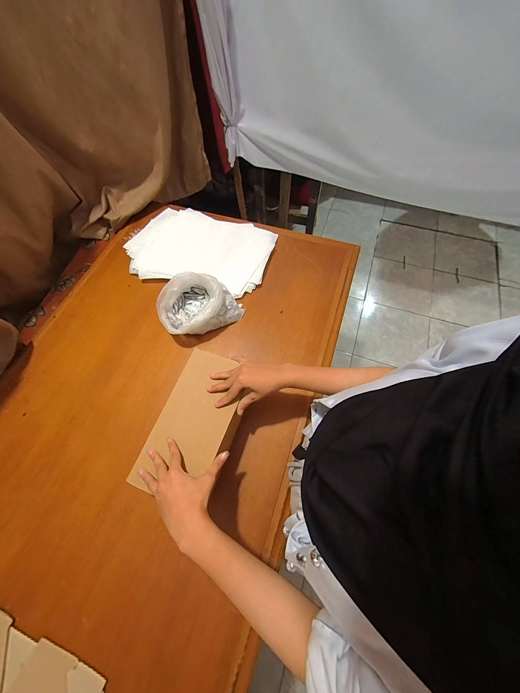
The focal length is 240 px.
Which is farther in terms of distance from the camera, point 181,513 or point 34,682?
point 34,682

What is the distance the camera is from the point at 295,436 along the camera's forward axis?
535mm

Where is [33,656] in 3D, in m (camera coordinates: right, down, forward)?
(-0.379, 0.519, 0.401)

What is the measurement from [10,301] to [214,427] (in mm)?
722

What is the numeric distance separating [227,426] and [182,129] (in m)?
1.041

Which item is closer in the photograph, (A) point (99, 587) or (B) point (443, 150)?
(A) point (99, 587)

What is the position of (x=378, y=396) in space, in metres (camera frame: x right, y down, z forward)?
(0.124, 0.052, 0.251)

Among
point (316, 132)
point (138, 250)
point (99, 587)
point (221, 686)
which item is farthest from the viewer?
point (316, 132)

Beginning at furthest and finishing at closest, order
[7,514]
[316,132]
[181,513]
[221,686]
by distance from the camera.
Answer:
[316,132] > [7,514] > [221,686] > [181,513]

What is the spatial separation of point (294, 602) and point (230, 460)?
275mm

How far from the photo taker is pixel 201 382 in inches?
19.37

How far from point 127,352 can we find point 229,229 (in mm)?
497

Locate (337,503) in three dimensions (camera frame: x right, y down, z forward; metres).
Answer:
(0.072, 0.147, 0.224)

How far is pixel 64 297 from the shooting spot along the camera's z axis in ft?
2.475

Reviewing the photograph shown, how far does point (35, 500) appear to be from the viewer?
502 mm

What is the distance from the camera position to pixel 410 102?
646mm

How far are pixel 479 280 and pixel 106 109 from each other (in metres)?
2.166

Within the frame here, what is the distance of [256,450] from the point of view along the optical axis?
0.525m

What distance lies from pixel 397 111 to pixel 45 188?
3.234 feet

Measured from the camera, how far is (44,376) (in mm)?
611

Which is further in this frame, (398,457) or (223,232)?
(223,232)

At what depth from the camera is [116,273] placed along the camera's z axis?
2.411 ft

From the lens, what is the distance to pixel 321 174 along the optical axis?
96.4 centimetres
